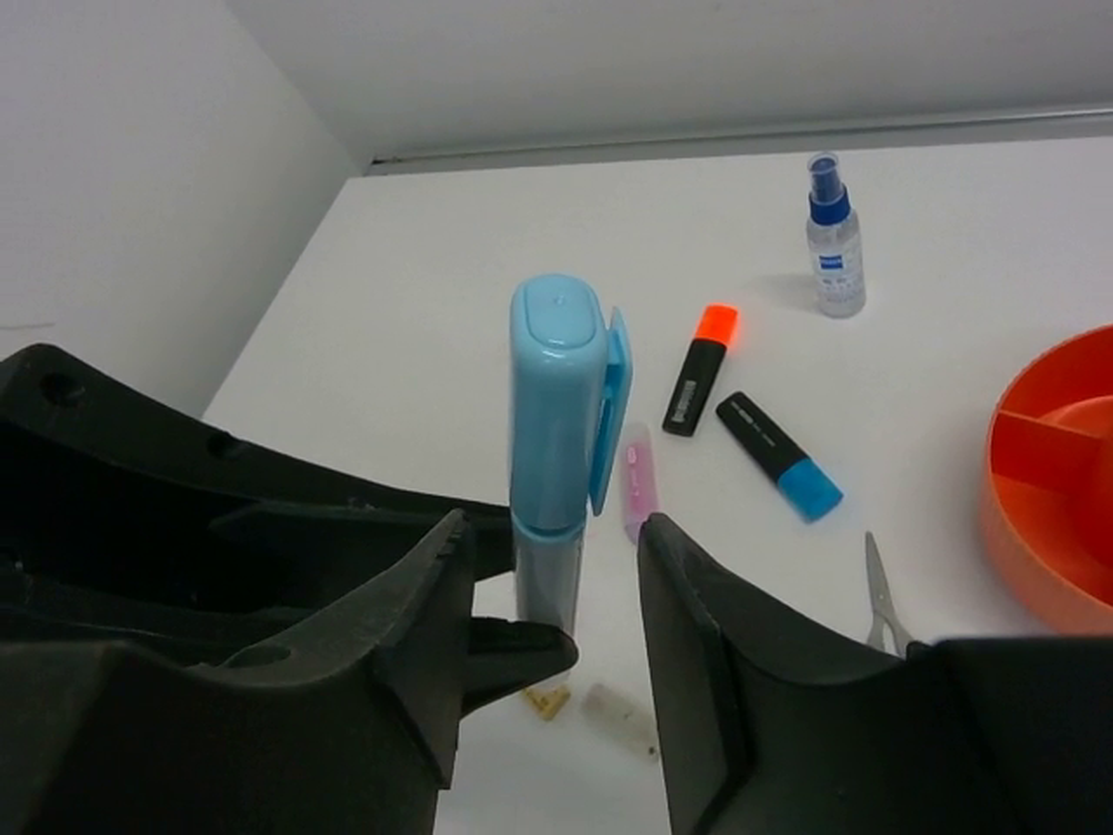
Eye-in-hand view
The actual distance between the small blue-capped bottle at (832, 218) and the blue-capped black marker at (802, 482) is close to 6.3 in.
Seen from the camera, the small blue-capped bottle at (832, 218) lies at a depth of 16.2 in.
From the image, the width of the small blue-capped bottle at (832, 218) is estimated at 1.2 in.
